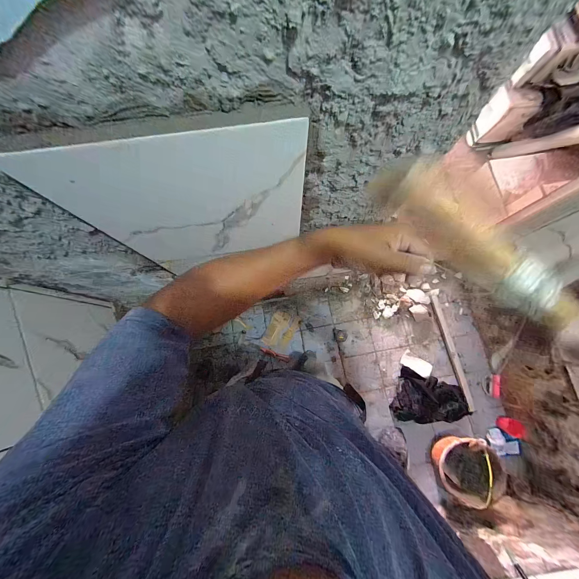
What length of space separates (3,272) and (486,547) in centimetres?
199.7

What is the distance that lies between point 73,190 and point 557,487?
209.6 centimetres

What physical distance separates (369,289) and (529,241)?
0.733 meters

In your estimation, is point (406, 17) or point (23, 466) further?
point (406, 17)

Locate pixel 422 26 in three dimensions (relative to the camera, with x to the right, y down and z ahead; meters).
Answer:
(0.137, -0.270, 0.253)

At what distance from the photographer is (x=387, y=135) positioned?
392mm

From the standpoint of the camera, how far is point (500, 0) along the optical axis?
23.9 cm

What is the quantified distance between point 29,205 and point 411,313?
161.9cm

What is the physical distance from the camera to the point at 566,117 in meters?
1.363

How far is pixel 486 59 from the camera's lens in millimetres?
293

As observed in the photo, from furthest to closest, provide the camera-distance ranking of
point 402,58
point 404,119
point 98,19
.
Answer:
point 404,119, point 402,58, point 98,19

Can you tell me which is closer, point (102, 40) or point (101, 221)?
point (102, 40)

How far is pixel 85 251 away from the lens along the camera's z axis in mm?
609

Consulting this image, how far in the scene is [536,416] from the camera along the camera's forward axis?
120.8 cm

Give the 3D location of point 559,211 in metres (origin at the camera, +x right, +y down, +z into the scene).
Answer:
(1.024, -0.295, 0.937)

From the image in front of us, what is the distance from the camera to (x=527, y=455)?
49.80 inches

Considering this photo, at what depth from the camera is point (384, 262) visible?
271mm

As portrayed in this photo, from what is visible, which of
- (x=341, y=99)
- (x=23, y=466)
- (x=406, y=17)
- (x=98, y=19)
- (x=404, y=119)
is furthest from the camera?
(x=404, y=119)

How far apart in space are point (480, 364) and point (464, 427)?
1.169ft

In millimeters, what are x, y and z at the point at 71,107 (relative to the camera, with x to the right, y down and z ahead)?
(-247, -207, 280)

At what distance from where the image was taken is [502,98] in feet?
4.723

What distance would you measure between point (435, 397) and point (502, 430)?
40.1 centimetres

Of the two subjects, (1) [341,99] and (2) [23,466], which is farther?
(1) [341,99]
